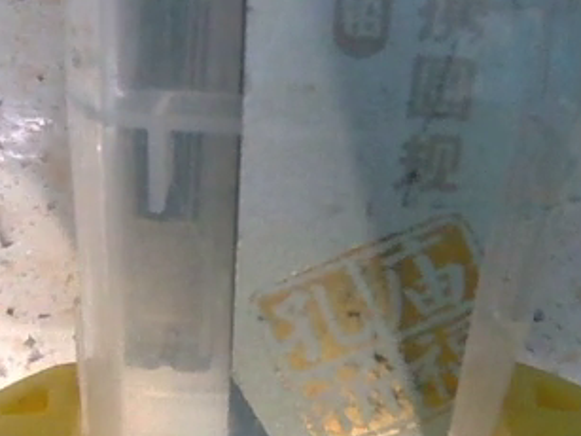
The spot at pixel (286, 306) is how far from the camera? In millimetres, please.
73 millimetres.
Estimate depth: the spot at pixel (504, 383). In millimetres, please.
81 millimetres.
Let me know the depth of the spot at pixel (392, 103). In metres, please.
0.064 metres.
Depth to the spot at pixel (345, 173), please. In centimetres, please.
6.7 centimetres.
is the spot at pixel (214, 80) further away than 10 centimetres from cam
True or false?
False.
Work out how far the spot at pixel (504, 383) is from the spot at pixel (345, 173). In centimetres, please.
3.1 centimetres.
